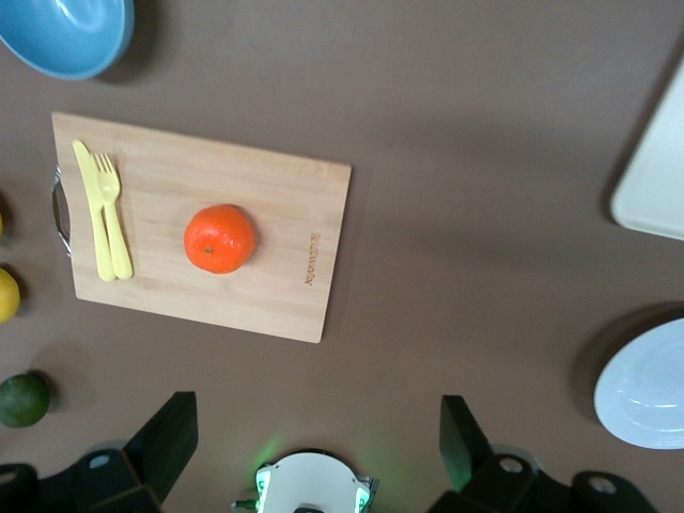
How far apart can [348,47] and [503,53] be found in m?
0.153

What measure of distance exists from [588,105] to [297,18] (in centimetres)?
30.6

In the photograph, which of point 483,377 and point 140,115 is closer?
point 140,115

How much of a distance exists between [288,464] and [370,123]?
521 mm

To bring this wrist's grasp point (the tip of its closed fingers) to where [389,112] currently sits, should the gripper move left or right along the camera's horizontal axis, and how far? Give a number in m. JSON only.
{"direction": "right", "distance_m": 0.057}

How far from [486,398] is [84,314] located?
0.579m

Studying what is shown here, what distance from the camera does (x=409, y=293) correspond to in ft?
1.724

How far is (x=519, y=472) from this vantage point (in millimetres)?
102

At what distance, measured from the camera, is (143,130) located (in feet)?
1.465

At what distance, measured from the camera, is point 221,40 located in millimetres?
416

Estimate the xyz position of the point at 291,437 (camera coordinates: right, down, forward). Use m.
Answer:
(-0.085, 0.278, 0.649)

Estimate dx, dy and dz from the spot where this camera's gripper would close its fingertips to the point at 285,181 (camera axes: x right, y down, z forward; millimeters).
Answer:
(-56, -151, 296)

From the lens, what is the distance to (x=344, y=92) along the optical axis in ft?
1.410

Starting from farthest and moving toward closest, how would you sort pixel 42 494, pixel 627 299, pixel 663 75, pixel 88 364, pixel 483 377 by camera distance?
1. pixel 88 364
2. pixel 483 377
3. pixel 627 299
4. pixel 663 75
5. pixel 42 494

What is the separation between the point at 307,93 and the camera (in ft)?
1.419

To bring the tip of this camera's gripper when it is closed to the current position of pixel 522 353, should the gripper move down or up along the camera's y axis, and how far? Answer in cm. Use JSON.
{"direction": "down", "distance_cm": 6.2}

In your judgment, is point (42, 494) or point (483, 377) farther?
point (483, 377)

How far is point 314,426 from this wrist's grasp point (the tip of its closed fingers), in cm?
51.0

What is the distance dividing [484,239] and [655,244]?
0.198 meters

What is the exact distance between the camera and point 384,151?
0.453 meters

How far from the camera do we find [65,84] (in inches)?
17.49

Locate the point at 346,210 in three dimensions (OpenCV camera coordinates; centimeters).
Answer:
(0.2, -6.0, 48.5)

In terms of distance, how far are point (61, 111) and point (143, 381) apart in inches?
15.07

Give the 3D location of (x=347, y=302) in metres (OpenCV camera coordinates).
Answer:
(0.003, 0.054, 0.537)

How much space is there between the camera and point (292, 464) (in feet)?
2.107

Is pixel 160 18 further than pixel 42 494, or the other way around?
pixel 160 18

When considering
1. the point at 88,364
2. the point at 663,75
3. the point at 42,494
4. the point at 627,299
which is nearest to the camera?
the point at 42,494
